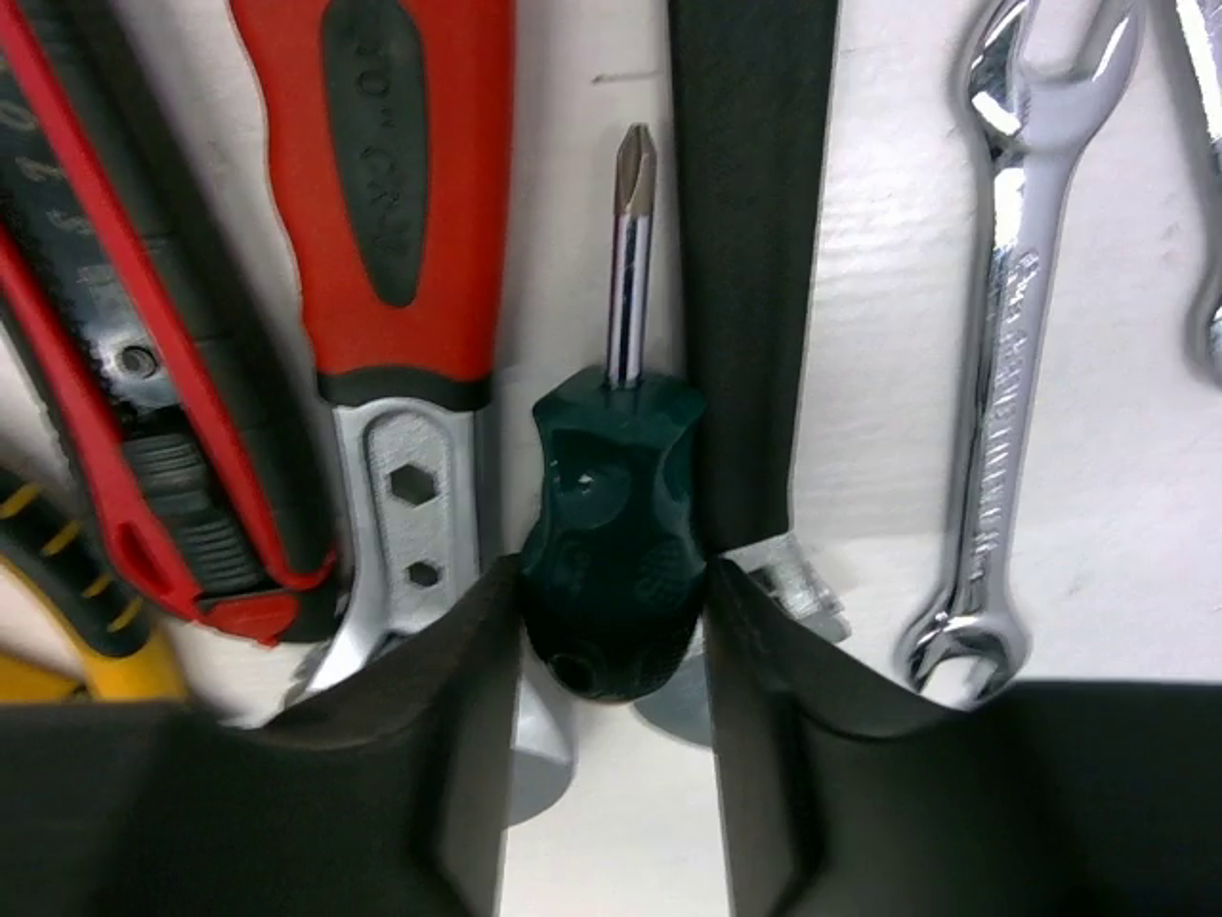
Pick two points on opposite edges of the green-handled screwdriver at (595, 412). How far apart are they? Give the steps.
Physical size ~ 2.7 cm
Edge pixels: (533, 412), (699, 412)
Apparent size = 699 - 533 = 166 px
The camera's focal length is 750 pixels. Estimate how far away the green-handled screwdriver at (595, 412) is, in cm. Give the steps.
Depth = focal length * physical size / apparent size = 750 * 2.7 / 166 = 12.2 cm
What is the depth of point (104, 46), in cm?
9.6
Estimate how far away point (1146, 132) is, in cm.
11.5
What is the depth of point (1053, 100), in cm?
11.1
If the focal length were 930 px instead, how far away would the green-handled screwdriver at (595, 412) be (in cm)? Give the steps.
Depth = focal length * physical size / apparent size = 930 * 2.7 / 166 = 15.1 cm
